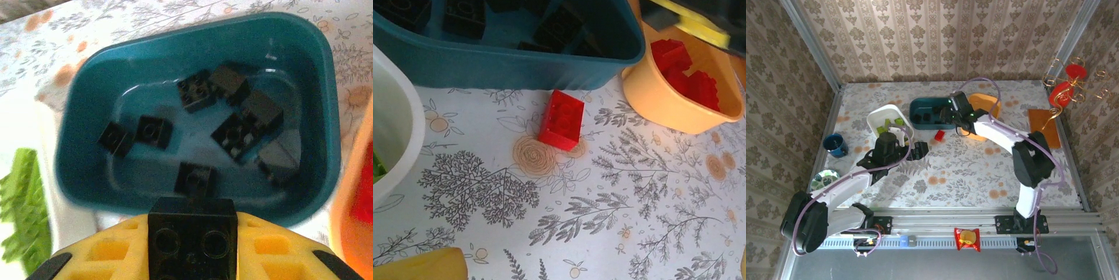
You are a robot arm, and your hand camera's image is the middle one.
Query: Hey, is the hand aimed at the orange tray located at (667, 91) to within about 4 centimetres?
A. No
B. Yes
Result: A.
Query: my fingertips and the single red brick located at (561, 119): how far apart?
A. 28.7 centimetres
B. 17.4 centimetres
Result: B.
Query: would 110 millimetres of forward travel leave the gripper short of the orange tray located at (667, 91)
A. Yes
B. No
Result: A.
